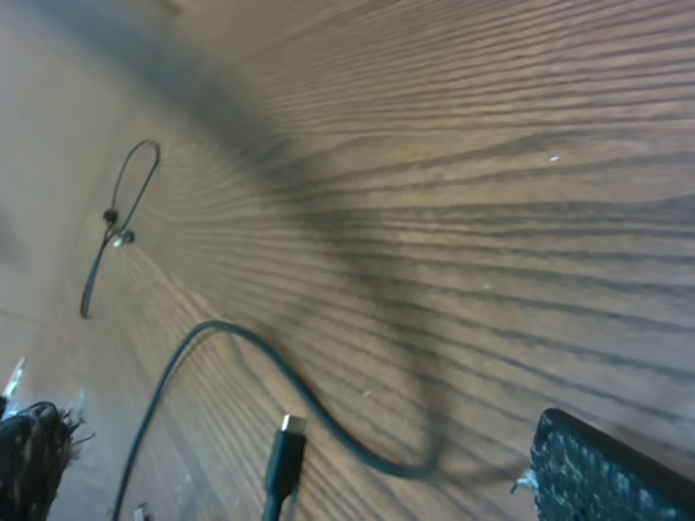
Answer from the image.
Q1. Compute the left/right, up/down and forward/back components of the move to the black plug near x=287, y=456, in the hand frame. A rough figure will do.
A1. 0 inches to the left, 3 inches down, 3 inches forward

